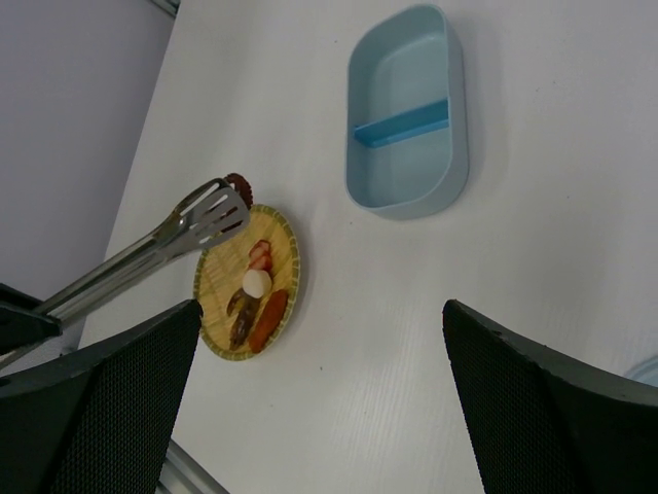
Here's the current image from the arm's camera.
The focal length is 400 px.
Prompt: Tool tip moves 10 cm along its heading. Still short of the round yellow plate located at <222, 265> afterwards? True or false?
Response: True

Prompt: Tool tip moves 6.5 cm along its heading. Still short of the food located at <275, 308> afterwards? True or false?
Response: True

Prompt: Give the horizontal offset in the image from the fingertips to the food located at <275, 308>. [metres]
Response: 0.050 m left

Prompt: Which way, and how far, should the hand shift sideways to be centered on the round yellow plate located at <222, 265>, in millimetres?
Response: 128 mm left

